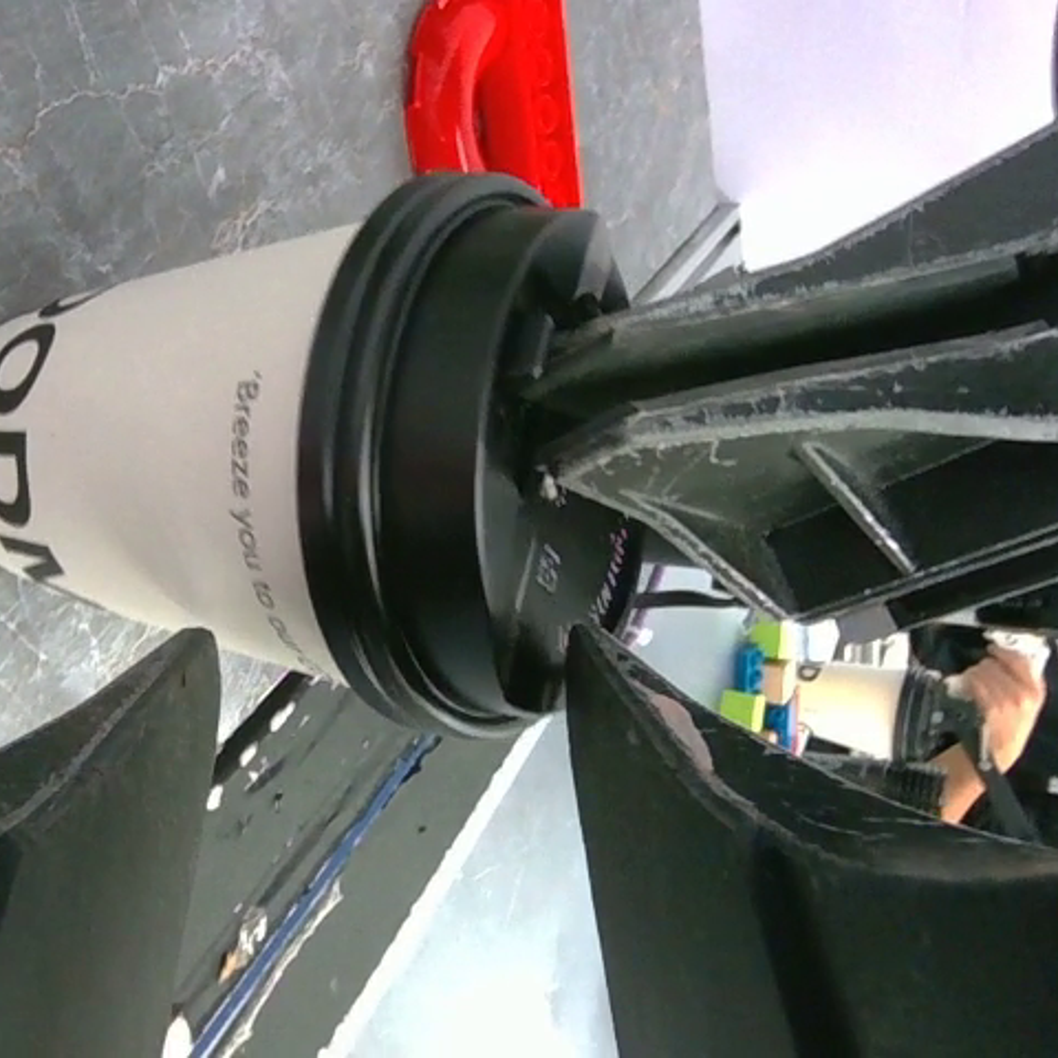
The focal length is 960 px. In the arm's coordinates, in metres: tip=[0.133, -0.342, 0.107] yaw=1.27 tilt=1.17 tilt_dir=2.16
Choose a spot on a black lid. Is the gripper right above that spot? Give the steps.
Black lid: at (466, 563)
Where the gripper would land: (5, 600)
Error right in the image: about -0.017 m, after correcting for the viewing angle (in raw pixels, the point is right of the landing spot)
Error up in the image: about 0.017 m
Image right, in the arm's axes = (cos(yaw), sin(yaw)) = (cos(1.27), sin(1.27)) = (0.296, 0.955)
Image up, in the arm's axes = (-sin(yaw), cos(yaw)) = (-0.955, 0.296)
Move = error right * image right + error up * image up = -0.017 * (0.296, 0.955) + 0.017 * (-0.955, 0.296) = (-0.021, -0.011) m
New position = tip + move = (0.133, -0.342) + (-0.021, -0.011) = (0.112, -0.353) m
Distance to move = sqrt((-0.021)^2 + (-0.011)^2) = 0.024 m
Lined up (within 0.02 m)? 0.024 >= 0.02, so no
